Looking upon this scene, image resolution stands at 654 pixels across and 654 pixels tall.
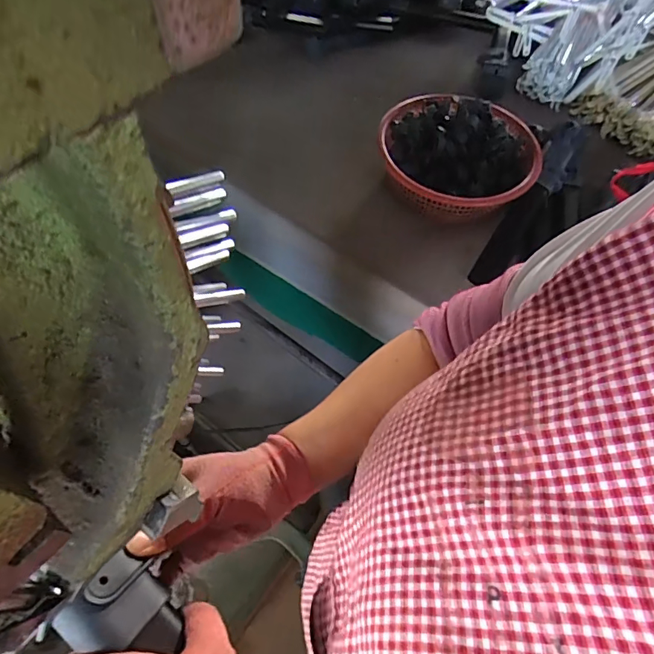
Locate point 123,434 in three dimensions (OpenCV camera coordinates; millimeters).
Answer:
(-75, 39, 166)

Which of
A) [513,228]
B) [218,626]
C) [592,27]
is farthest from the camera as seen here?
[592,27]

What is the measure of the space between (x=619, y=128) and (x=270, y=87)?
0.885 m

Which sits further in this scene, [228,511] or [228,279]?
[228,279]

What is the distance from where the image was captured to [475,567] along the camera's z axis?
0.190 meters

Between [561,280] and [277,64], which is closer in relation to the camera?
[561,280]

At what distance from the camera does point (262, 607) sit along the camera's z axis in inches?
43.59

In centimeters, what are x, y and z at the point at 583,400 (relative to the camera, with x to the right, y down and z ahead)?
(10.6, 3.0, 18.8)

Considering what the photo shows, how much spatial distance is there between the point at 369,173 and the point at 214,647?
0.822m

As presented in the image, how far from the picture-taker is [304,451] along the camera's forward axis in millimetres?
367

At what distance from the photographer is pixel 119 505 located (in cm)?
17.7

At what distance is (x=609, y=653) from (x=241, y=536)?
267 mm

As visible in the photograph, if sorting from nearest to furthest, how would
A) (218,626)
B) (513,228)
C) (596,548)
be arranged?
1. (596,548)
2. (218,626)
3. (513,228)

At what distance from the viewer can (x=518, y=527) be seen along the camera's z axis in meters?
0.178

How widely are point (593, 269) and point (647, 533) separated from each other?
0.119 meters

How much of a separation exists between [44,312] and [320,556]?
0.380 m

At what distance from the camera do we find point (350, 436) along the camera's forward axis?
371mm

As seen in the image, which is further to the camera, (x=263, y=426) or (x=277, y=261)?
(x=263, y=426)

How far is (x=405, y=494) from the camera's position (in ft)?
0.746

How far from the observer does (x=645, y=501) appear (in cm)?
16.0

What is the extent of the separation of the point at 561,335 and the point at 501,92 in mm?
1112

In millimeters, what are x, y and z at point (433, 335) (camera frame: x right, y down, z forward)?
(88, 7, 374)

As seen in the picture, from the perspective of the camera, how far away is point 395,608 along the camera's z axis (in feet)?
0.668
